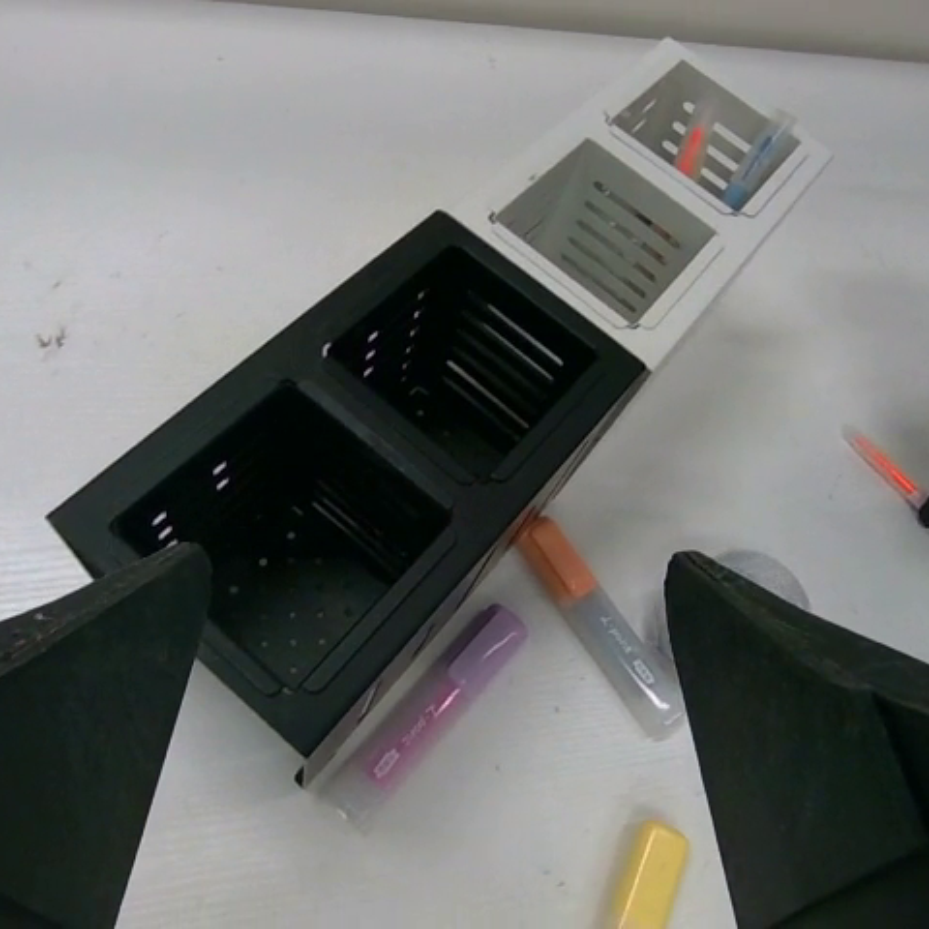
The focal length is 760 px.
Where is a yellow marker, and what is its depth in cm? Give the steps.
Pixel: (647, 889)
Endpoints: (624, 872), (678, 887)
Apparent size = sqrt((678 - 624)**2 + (887 - 872)**2) = 56 px
Actual size ~ 2.3 cm
Depth = focal length * actual size / apparent size = 760 * 2.3 / 56 = 31.2 cm
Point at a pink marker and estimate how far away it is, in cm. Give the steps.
Pixel: (461, 672)
Endpoints: (341, 809), (514, 614)
Apparent size = sqrt((514 - 341)**2 + (809 - 614)**2) = 261 px
Actual size ~ 11.4 cm
Depth = focal length * actual size / apparent size = 760 * 11.4 / 261 = 33.2 cm
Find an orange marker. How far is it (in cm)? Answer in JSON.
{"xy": [866, 449], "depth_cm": 46.2}
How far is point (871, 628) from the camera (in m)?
0.408
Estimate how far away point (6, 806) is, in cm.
8.5
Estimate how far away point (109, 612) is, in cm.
11.0
